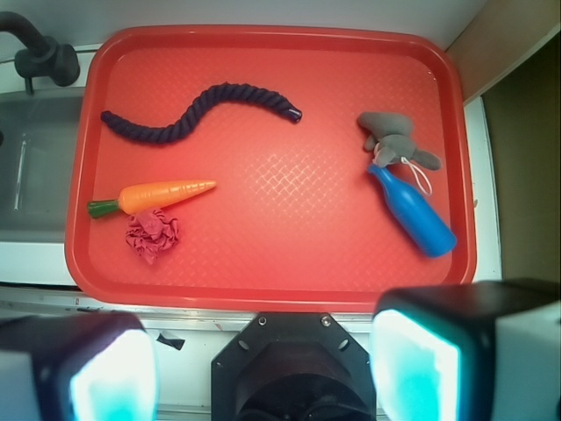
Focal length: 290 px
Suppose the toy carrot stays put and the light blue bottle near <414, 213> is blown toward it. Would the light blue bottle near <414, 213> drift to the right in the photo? No.
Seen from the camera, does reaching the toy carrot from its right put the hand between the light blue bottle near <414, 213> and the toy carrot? Yes.
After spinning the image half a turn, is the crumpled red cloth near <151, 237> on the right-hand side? Yes.
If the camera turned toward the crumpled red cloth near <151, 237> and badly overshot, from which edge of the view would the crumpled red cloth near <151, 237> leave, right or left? Right.
